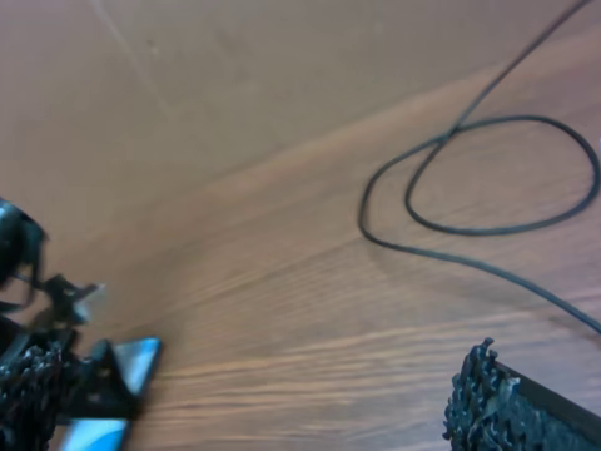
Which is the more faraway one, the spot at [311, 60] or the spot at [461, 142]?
the spot at [311, 60]
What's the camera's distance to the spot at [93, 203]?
29.5 in
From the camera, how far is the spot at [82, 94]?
24.0 in
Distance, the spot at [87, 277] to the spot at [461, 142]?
23.2 in
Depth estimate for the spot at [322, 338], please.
14.0 in
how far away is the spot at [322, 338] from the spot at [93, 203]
23.3 in
